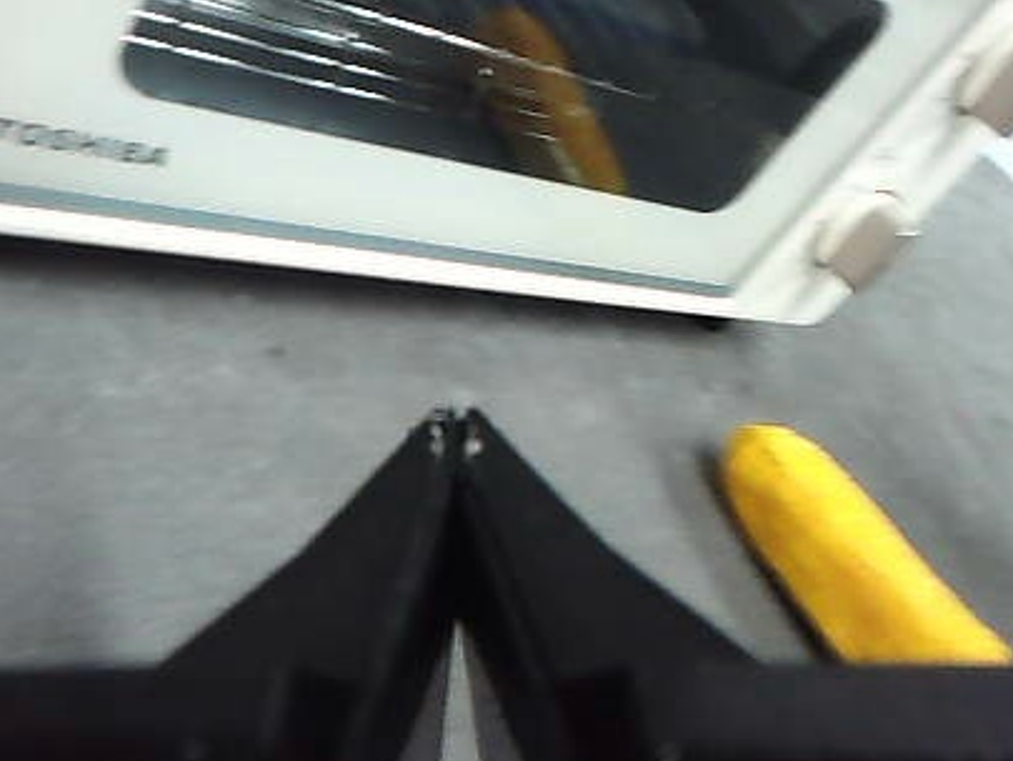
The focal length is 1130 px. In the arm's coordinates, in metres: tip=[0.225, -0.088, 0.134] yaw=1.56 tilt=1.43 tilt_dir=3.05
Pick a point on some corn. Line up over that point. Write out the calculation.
Corn: pixel (854, 546)
Where the gripper would land: below the image
Offset right in the image: about 0.189 m
Offset up in the image: about 0.160 m
Image right, in the arm's axes = (cos(yaw), sin(yaw)) = (cos(1.56), sin(1.56)) = (0.011, 1.000)
Image up, in the arm's axes = (-sin(yaw), cos(yaw)) = (-1.000, 0.011)
Move = offset right * image right + offset up * image up = 0.189 * (0.011, 1.000) + 0.160 * (-1.000, 0.011) = (-0.158, 0.191) m
New position = tip + move = (0.225, -0.088) + (-0.158, 0.191) = (0.067, 0.103) m
Distance to move = sqrt((-0.158)^2 + 0.191^2) = 0.248 m
Lined up to begin with (within 0.02 m)? 0.248 >= 0.02, so no
